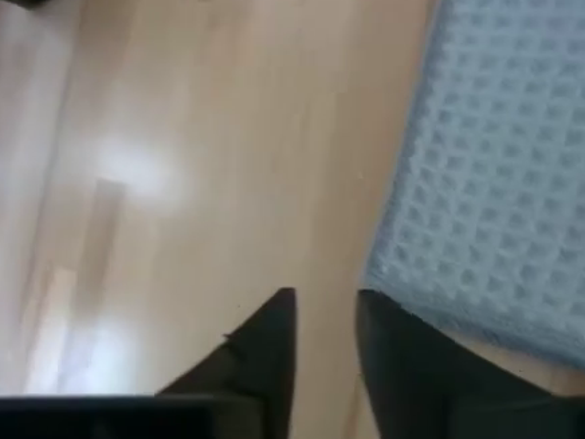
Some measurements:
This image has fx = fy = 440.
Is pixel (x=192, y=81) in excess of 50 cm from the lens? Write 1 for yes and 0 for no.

0

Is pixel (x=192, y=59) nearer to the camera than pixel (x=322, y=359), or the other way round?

Pixel (x=322, y=359).

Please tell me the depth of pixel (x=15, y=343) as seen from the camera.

25.5 cm.

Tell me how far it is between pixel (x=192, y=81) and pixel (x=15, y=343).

18.9 cm.

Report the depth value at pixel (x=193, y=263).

19.6 cm.

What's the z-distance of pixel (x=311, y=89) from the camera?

17.9 cm.

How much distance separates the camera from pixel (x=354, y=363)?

15.5 cm.

